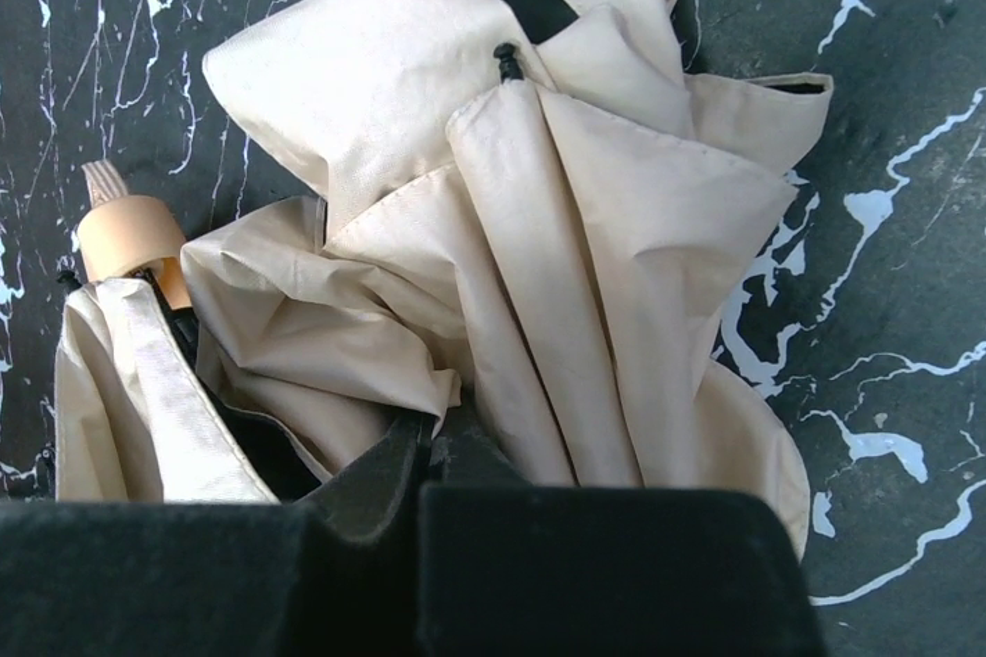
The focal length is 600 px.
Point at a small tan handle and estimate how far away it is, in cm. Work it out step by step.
Pixel: (132, 237)
Edge pixels: (78, 239), (181, 232)
Size in the image = √((181 − 78)² + (239 − 232)²) = 103 px
Physical size ≈ 2.9 cm
Distance from the camera = focal length × physical size ÷ size in the image = 600 × 2.9 ÷ 103 = 16.9 cm
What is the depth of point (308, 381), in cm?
13.1
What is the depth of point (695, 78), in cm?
10.9
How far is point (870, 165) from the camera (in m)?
0.11
